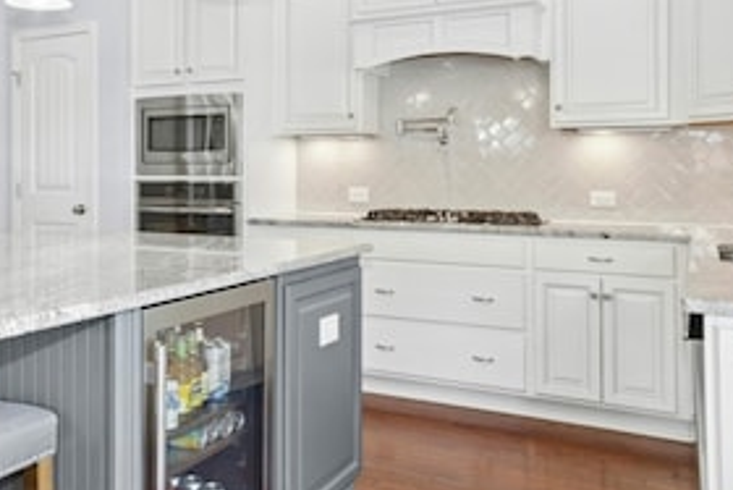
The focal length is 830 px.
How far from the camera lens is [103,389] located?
1.67 m

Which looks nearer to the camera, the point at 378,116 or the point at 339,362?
the point at 339,362

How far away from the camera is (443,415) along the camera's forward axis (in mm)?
4160

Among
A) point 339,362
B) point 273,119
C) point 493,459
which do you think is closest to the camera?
point 339,362

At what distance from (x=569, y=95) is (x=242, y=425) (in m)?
2.61

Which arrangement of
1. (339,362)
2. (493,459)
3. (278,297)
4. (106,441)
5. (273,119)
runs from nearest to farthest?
(106,441) < (278,297) < (339,362) < (493,459) < (273,119)

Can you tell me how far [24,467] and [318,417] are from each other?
1.10 m

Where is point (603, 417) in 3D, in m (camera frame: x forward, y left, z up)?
(4.08, -1.04, -0.77)

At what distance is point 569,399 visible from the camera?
4045 mm

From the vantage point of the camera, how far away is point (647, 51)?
4002 mm

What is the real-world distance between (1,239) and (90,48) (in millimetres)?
2397

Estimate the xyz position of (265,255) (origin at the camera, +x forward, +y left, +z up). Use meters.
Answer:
(2.37, 0.30, -0.03)

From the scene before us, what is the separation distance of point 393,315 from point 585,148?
131 centimetres

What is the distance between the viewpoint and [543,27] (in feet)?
13.6

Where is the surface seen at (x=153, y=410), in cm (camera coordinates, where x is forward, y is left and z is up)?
(180, 47, -36)

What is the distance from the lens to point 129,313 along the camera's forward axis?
1691 mm

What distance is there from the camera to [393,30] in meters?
4.32

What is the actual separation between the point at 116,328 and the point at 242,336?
1.96 ft

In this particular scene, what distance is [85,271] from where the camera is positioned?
195 cm

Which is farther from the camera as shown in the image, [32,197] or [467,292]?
[32,197]

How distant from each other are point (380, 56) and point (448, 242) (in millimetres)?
1038

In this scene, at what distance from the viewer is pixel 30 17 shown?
497 cm

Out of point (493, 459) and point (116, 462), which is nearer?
point (116, 462)
